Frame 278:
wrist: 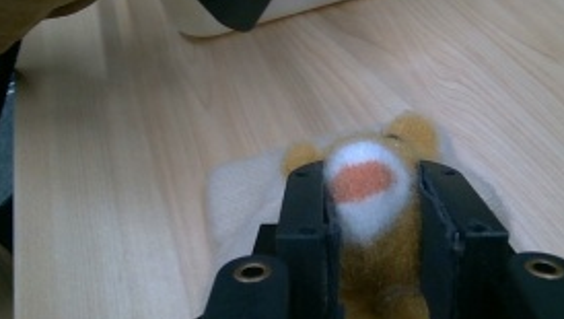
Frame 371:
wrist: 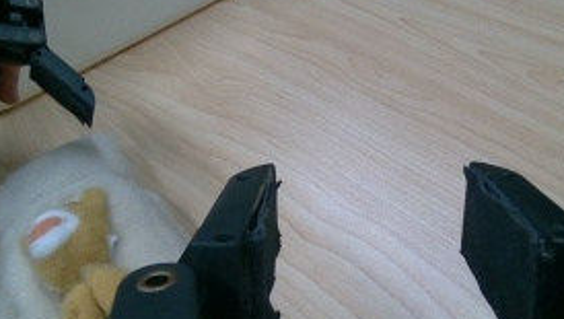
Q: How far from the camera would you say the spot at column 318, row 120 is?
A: 29.5 cm from the camera.
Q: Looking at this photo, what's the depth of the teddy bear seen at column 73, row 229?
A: Maybe 20.0 cm.
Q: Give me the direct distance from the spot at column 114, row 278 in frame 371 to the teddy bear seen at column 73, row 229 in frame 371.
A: Estimated: 3.0 cm.
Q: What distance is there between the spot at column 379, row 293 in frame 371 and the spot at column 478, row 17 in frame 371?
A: Just about 24.0 cm.
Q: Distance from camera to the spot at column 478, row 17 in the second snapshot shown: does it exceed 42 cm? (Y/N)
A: N
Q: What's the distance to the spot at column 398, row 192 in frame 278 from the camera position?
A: Maybe 8.8 cm.
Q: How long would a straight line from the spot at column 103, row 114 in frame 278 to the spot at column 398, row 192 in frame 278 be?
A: Around 26.9 cm, point to point.
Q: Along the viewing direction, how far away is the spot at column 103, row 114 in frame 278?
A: I'd say 31.4 cm.
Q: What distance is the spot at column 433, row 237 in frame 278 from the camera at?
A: It's roughly 7.8 cm from the lens.
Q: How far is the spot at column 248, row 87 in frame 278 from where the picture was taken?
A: It's 31.0 cm away.
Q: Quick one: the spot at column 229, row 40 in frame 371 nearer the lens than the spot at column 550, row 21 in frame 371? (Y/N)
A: N
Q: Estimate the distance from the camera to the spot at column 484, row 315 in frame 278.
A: Around 7.0 cm.
